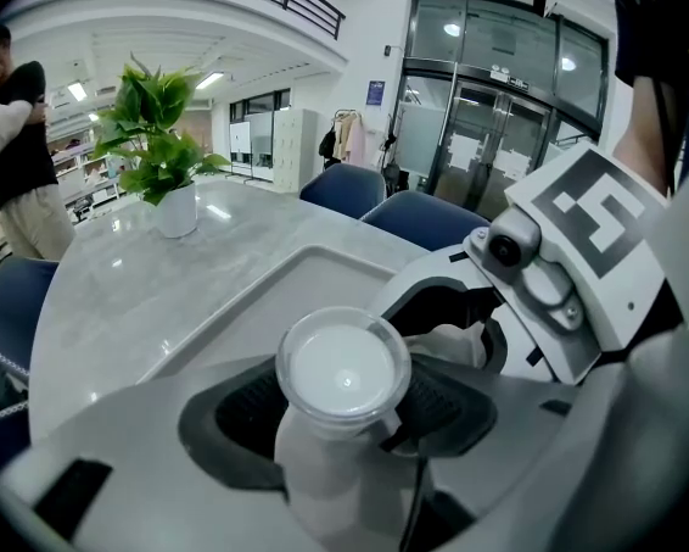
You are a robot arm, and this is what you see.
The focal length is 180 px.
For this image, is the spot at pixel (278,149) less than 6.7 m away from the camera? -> yes
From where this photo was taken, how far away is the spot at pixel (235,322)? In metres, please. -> 0.175 m
